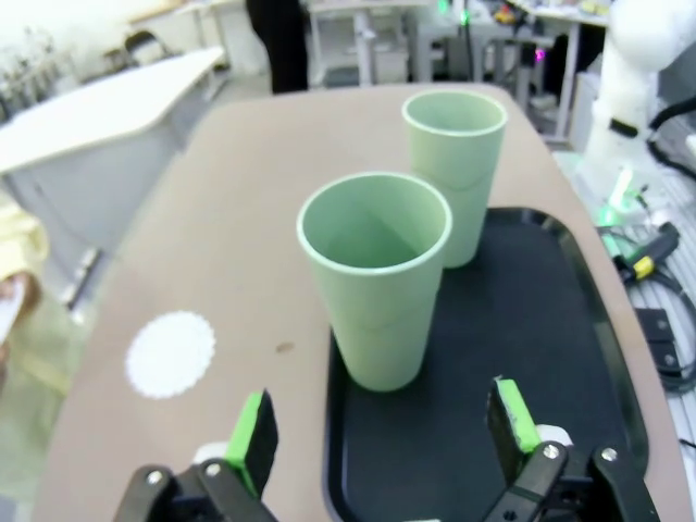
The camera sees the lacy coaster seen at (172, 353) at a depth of 14.3in.
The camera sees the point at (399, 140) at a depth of 22.8in.
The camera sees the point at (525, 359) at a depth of 12.6in.
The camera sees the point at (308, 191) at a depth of 20.2in.
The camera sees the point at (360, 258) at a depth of 11.2in.
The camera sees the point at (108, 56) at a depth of 152.3in.
